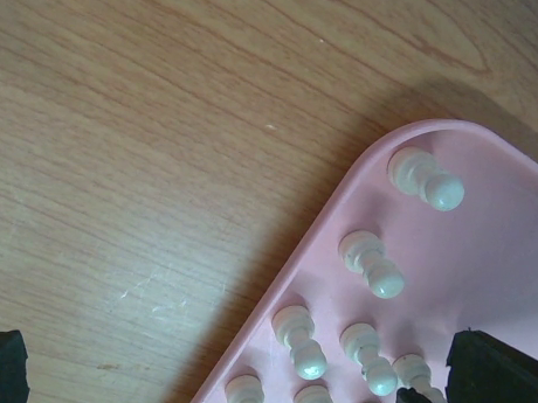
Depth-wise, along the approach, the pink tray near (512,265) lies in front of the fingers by 8.8 cm.
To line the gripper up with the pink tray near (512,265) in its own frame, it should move 11.5 cm to the right and 3.5 cm down.
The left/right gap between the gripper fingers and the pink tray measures 11.5 cm to the right.
